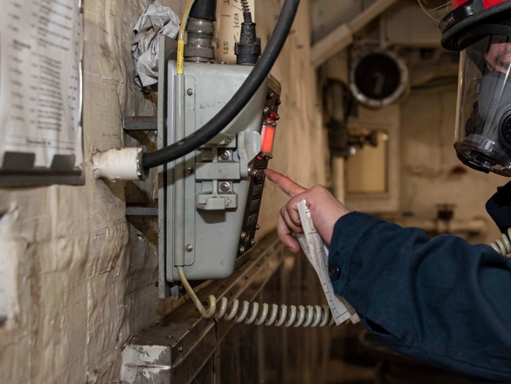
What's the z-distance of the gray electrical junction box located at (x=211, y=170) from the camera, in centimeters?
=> About 80.0cm.
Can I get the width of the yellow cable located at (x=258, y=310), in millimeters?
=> 29mm or so.
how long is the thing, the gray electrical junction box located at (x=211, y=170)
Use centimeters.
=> My estimate is 25.6cm.
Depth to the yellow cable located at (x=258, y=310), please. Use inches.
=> Maybe 35.7in.
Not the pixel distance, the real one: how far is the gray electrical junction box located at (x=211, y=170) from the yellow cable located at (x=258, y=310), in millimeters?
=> 222mm or so.
